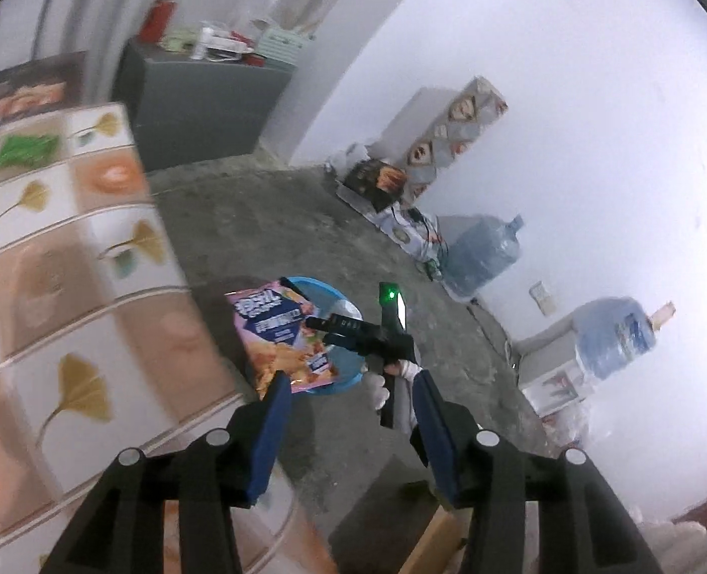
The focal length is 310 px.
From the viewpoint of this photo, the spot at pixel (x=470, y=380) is 1136 mm away.
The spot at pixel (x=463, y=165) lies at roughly 1352 mm from the camera.
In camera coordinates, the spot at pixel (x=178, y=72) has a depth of 591 mm.
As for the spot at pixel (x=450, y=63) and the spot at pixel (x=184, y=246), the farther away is the spot at pixel (x=450, y=63).
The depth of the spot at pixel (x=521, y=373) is 1385 mm.
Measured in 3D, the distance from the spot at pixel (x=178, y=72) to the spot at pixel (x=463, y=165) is 1253 mm.
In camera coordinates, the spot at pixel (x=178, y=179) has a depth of 857 mm.
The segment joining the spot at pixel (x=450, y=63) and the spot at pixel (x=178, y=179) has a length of 1334 mm.
